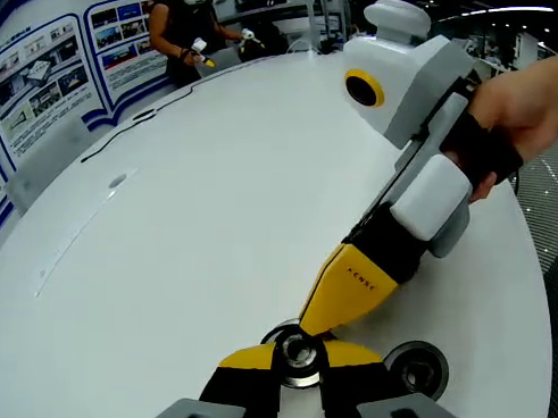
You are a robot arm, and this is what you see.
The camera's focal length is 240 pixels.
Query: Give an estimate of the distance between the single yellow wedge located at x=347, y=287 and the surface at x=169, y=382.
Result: 138 mm
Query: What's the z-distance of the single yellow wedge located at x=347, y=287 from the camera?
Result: 92 mm
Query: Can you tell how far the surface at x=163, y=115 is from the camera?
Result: 665 mm
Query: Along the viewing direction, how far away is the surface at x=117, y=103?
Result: 1680 mm
